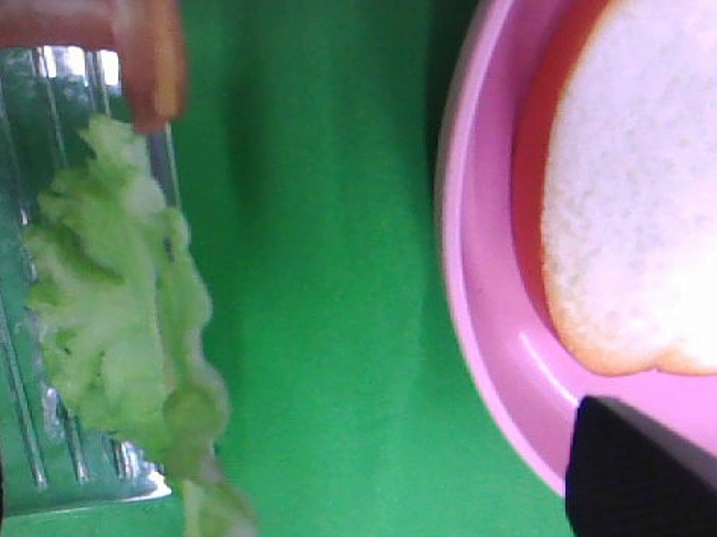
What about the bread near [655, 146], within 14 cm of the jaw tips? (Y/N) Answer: Y
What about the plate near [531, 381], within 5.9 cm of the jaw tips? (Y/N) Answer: N
